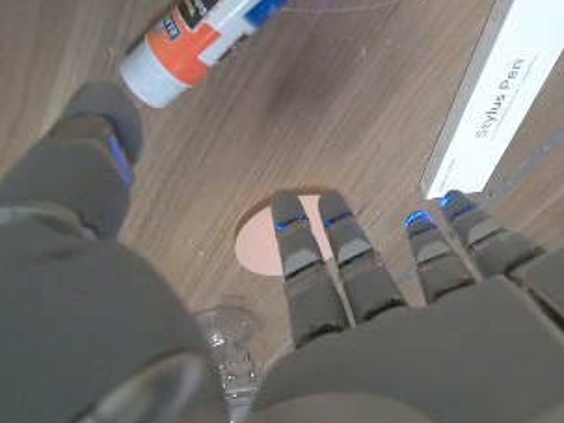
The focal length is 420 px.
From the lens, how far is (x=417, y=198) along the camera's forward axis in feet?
1.180

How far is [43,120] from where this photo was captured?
242 mm

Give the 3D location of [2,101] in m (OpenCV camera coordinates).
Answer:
(-0.126, -0.048, 0.232)

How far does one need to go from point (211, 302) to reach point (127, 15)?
25.4cm

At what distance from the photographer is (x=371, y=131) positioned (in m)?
0.289

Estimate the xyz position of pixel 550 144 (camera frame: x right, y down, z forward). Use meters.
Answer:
(0.250, -0.058, 0.343)

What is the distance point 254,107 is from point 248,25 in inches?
2.73

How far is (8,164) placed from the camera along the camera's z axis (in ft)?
0.845

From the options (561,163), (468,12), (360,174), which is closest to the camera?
(468,12)

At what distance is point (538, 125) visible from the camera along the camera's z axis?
0.321 meters

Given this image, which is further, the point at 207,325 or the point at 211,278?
the point at 207,325

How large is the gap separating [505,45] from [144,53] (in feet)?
0.661

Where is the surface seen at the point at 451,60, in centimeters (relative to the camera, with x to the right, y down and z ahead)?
(11.2, -9.2, 25.7)

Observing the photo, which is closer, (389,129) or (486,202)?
(389,129)

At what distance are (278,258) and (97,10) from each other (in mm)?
210

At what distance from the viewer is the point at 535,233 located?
1.535 feet

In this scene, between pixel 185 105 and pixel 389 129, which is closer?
pixel 185 105

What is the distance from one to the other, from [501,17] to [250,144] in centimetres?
17.0

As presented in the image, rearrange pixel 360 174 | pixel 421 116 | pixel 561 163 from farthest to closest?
pixel 561 163, pixel 360 174, pixel 421 116

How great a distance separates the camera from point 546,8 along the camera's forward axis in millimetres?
222

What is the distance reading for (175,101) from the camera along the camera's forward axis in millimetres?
247

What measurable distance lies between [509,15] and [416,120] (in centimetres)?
8.9

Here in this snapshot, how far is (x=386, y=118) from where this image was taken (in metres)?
0.283
